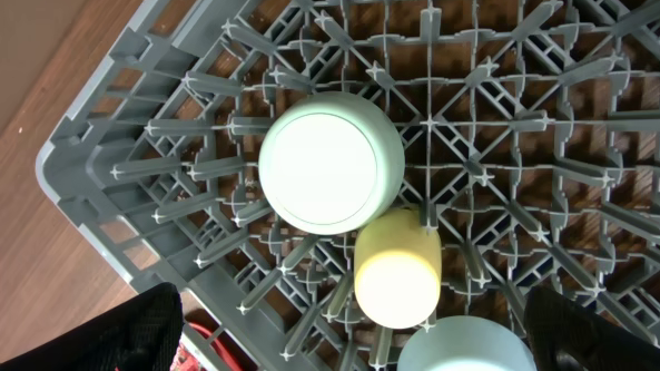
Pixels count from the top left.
| forward reach from the fingertips to the yellow cup (cm) | 13 |
| tool-frame planar gripper move to the smaller light blue bowl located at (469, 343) (cm; use signs: + is right and down) | [9, 17] |
| the smaller light blue bowl distance from lens (cm) | 28 |
| the yellow cup side-to-side offset from the fingertips (cm; positive means right) | 3 |
